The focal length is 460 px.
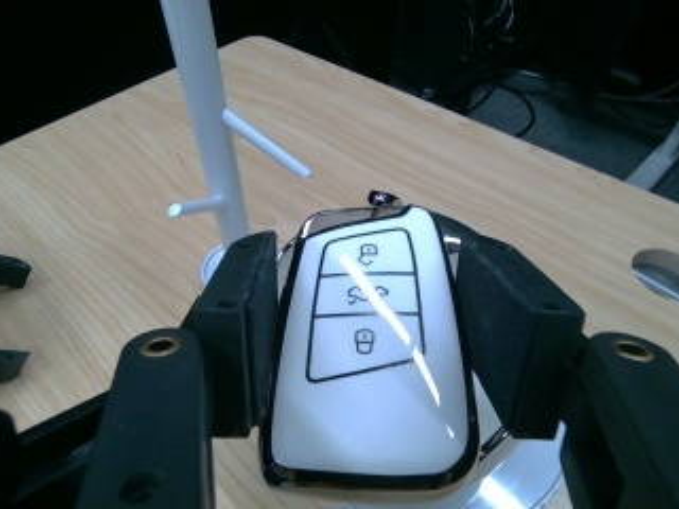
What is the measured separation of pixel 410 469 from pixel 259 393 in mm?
29

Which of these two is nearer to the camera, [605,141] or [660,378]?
[660,378]

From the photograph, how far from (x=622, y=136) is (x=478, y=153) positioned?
1.474 metres

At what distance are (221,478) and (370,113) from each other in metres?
0.372

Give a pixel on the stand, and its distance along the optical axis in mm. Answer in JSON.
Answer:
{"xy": [204, 128], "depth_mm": 232}

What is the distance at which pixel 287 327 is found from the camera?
0.096m

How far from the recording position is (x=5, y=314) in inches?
12.42

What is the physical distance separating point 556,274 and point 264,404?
1.007 ft

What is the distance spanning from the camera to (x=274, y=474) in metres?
0.079

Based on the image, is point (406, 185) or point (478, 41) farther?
point (478, 41)

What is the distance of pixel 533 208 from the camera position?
0.385 m

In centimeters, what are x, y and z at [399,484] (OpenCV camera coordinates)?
(1.0, 3.8, 7.7)

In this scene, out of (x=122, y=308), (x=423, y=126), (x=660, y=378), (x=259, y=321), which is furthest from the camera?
(x=423, y=126)

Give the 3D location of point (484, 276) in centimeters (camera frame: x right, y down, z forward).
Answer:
(2.8, 0.4, 9.1)

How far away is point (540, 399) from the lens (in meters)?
0.077

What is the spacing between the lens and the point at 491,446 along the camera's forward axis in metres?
0.172

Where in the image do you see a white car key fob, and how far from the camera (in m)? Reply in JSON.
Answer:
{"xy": [370, 350], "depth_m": 0.091}

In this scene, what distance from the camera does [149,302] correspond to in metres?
0.323

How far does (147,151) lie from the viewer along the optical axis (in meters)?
0.442
